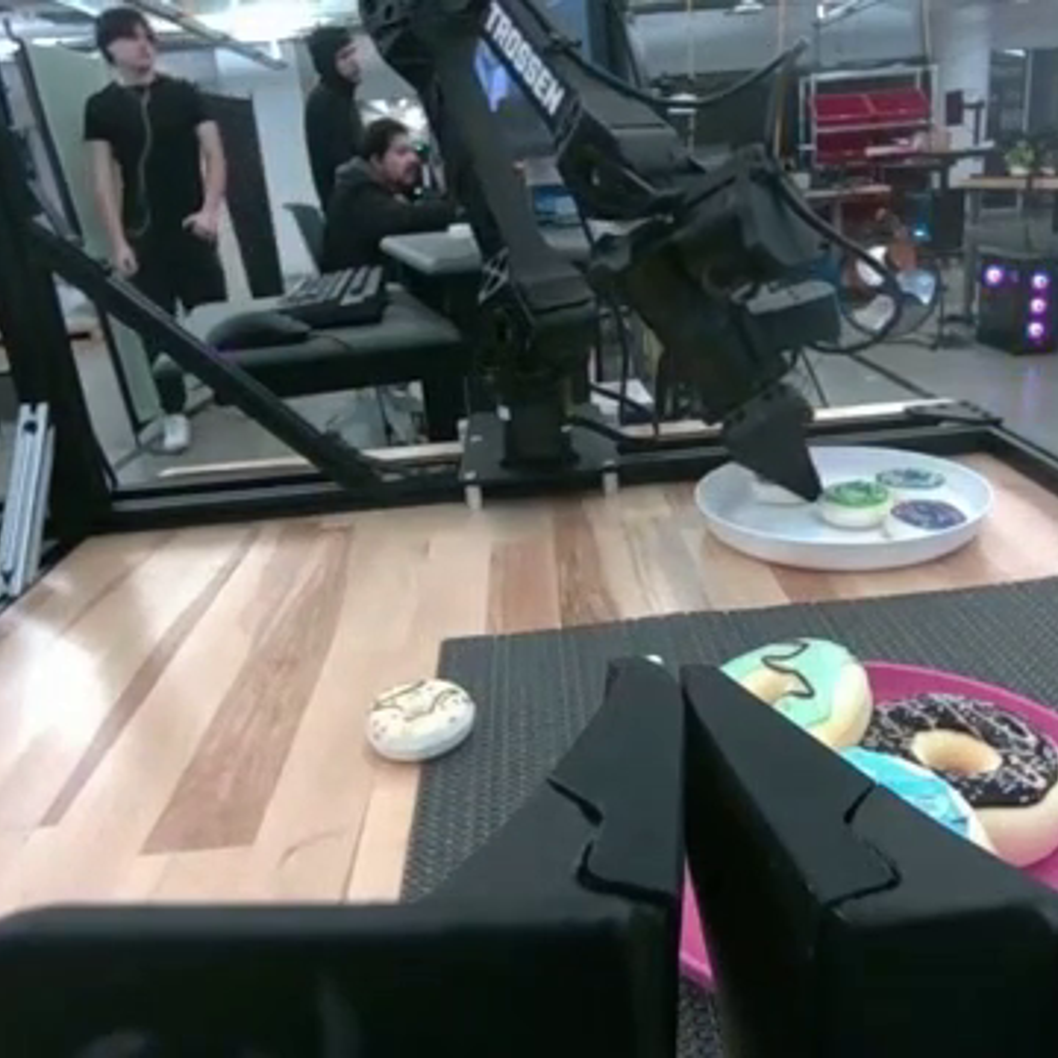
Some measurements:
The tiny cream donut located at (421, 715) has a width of 4.7 centimetres.
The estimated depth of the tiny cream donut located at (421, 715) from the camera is 43.0 centimetres.
